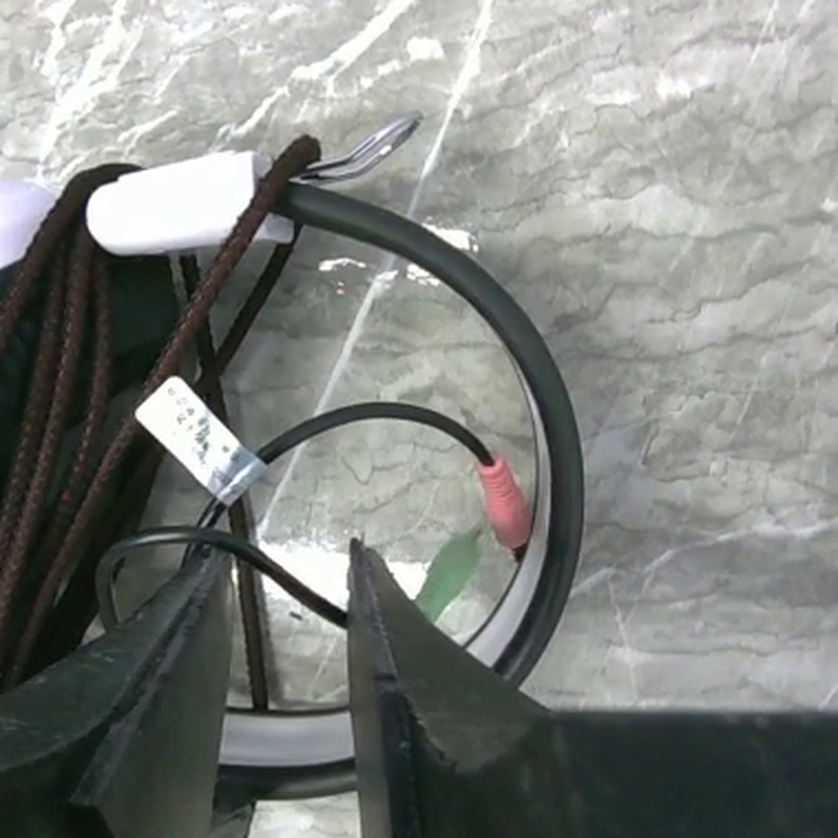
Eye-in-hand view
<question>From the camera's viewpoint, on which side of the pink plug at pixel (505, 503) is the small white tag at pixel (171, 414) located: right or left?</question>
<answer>left</answer>
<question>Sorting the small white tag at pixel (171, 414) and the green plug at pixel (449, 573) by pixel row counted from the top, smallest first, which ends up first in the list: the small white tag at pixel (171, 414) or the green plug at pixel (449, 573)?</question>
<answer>the small white tag</answer>
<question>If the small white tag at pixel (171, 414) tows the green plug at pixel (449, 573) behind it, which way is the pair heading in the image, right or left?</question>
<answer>left</answer>
